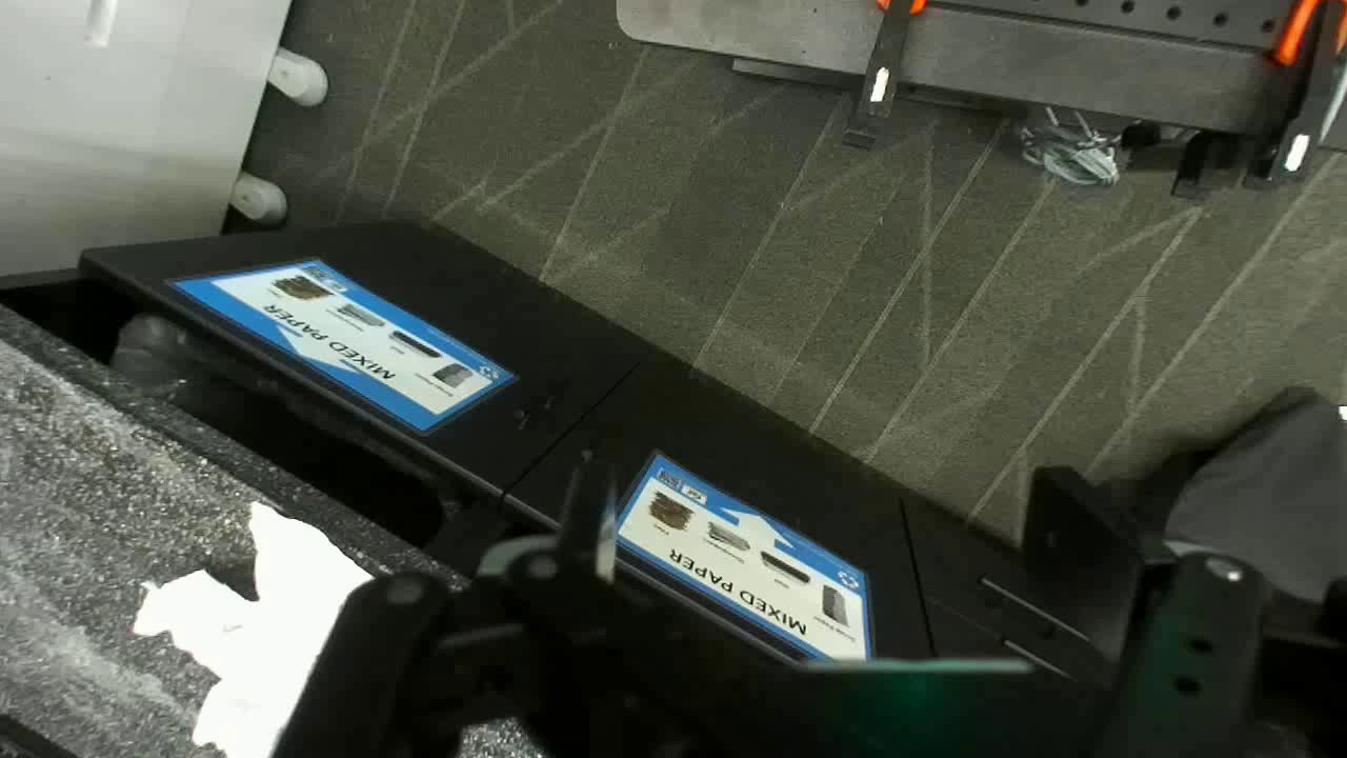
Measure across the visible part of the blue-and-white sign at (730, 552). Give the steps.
True size ≈ 27.8 cm
Edge pixels: (631, 496), (870, 633)
Size in the image = sqrt((870 - 631)^2 + (633 - 496)^2) = 275 px
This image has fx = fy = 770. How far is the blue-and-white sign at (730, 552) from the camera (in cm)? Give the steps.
Distance from the camera = focal length * true size / size in the image = 770 * 27.8 / 275 = 77.8 cm
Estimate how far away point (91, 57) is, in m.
1.03
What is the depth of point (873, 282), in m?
1.26
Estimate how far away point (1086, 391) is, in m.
1.24
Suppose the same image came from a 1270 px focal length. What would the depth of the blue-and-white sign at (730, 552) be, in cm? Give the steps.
Distance from the camera = focal length * true size / size in the image = 1270 * 27.8 / 275 = 128.4 cm
